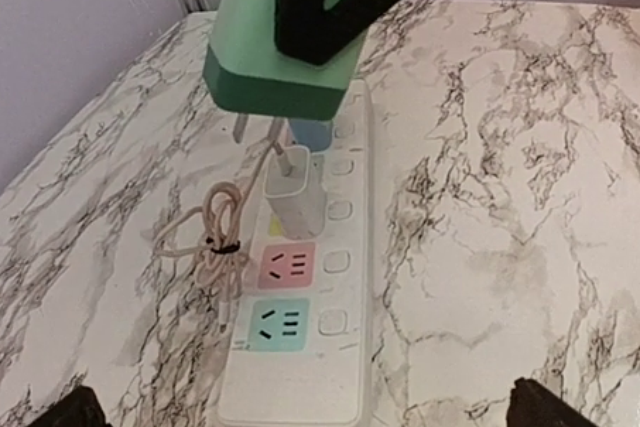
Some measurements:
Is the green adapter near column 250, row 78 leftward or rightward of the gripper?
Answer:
left
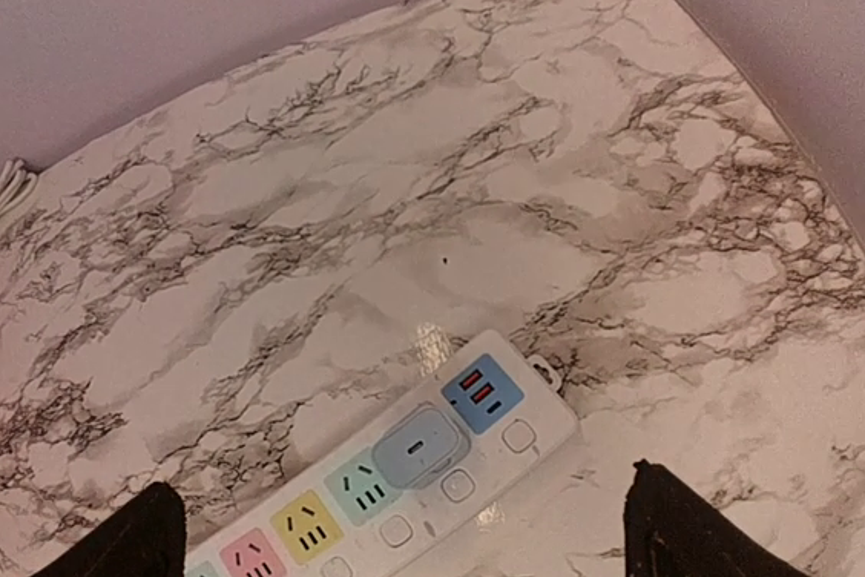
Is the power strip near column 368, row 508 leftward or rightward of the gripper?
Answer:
left
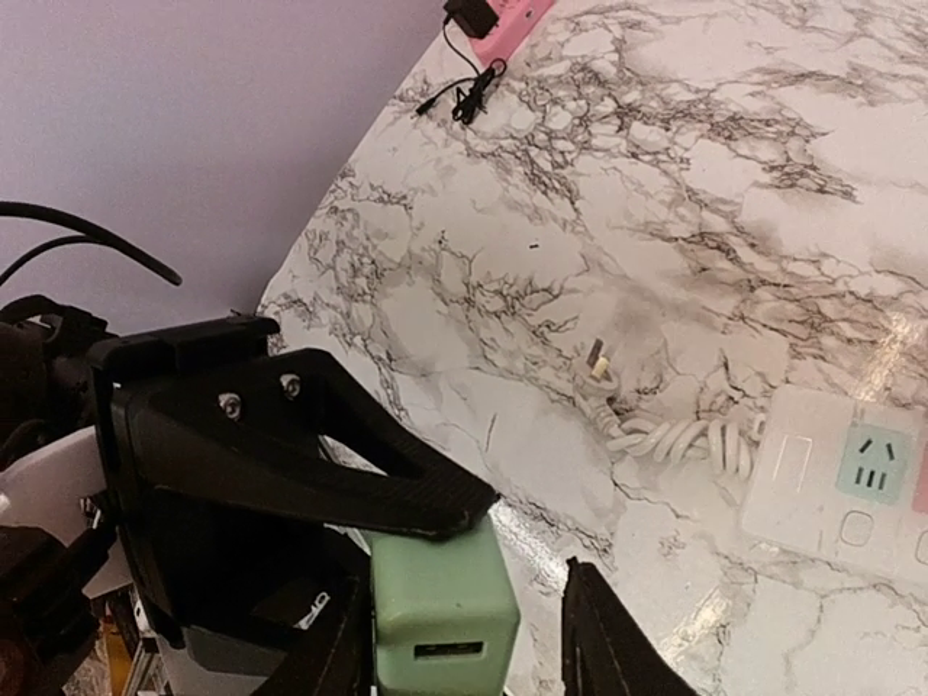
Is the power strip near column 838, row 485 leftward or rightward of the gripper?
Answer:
right
